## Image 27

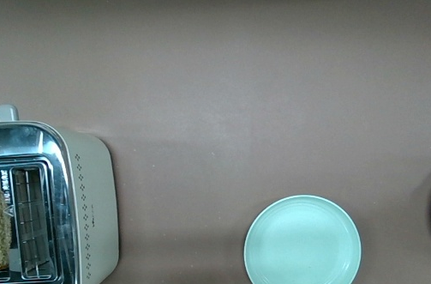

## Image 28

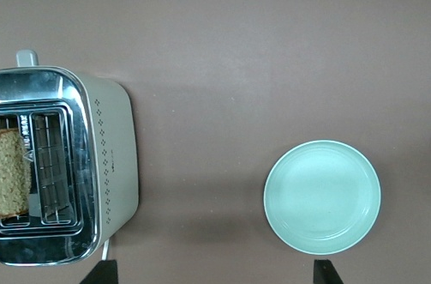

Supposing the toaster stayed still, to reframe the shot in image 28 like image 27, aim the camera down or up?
up
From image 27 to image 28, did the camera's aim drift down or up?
down
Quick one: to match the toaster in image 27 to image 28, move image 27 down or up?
up
